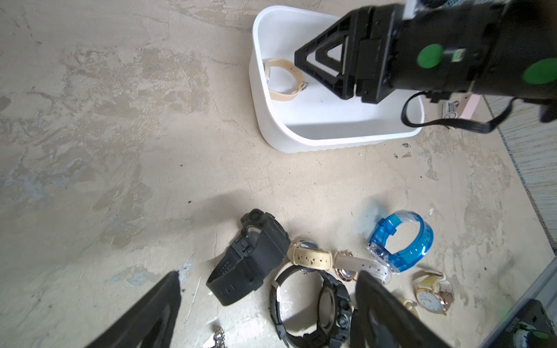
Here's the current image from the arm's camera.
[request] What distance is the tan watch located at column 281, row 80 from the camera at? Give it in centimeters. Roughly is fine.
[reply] 28
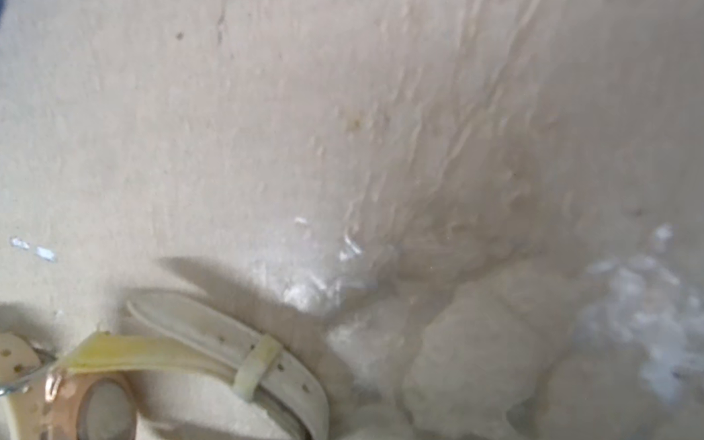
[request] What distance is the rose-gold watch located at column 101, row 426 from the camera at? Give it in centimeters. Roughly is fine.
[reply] 12
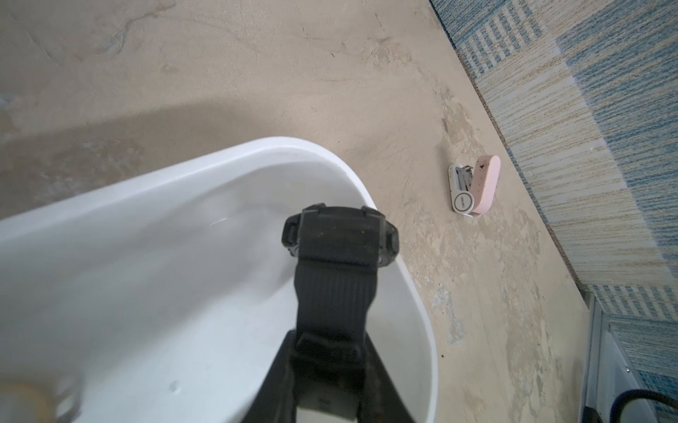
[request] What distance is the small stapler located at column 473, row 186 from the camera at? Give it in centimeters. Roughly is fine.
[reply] 27
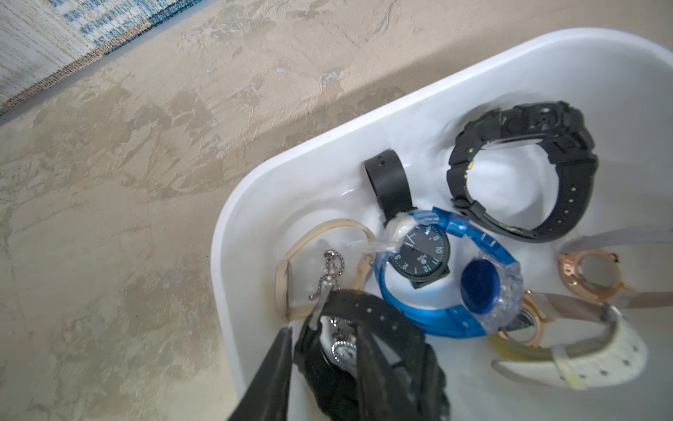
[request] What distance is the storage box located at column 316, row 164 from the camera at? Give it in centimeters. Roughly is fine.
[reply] 14
